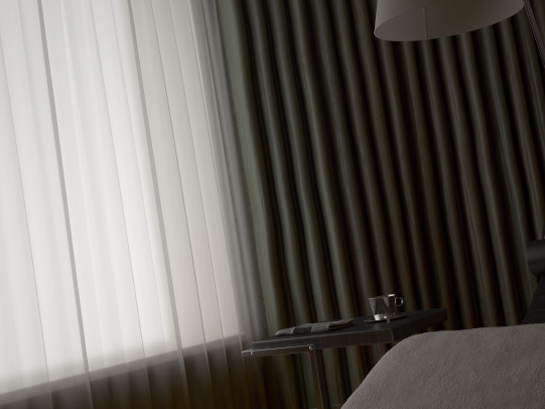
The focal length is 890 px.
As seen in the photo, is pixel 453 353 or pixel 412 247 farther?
pixel 412 247

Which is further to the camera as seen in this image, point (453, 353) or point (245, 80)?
point (245, 80)

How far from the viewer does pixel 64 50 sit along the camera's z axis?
335 cm

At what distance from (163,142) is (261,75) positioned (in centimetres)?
59

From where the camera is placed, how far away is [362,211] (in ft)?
13.0

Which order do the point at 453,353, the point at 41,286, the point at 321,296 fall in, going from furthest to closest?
1. the point at 321,296
2. the point at 41,286
3. the point at 453,353

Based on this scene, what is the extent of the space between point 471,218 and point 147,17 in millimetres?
1702

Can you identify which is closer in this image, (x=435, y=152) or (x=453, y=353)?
(x=453, y=353)

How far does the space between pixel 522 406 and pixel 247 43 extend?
8.06 ft

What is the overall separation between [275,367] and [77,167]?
1303 mm

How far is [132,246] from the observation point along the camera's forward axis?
348cm

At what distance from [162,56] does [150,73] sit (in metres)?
0.12

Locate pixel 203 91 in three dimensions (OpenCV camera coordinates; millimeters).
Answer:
(-303, -502, 3937)

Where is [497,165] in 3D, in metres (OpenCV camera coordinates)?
(1.04, -0.18, 4.11)

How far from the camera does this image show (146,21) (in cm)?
372

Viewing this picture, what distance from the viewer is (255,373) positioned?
3.87 m

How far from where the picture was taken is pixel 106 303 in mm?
3318

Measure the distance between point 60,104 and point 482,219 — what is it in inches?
77.1

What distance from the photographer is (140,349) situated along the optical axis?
3379 millimetres

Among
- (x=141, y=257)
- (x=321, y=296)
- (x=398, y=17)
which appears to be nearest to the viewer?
(x=398, y=17)

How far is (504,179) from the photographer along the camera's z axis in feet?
13.4

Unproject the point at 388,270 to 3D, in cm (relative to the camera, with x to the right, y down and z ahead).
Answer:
(51, 29, 394)

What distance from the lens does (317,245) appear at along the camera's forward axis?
12.9 feet
